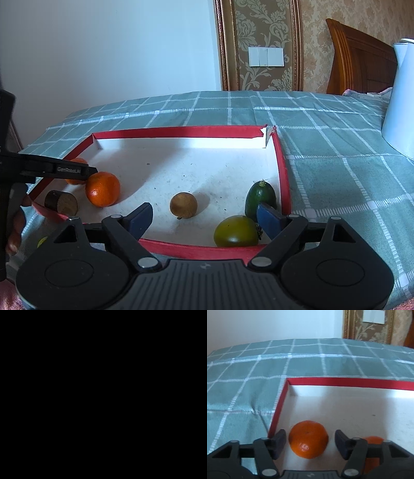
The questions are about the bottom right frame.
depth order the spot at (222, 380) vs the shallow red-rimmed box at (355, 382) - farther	the spot at (222, 380)
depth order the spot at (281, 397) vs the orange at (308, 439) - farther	the spot at (281, 397)
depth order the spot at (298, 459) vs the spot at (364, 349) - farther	the spot at (364, 349)
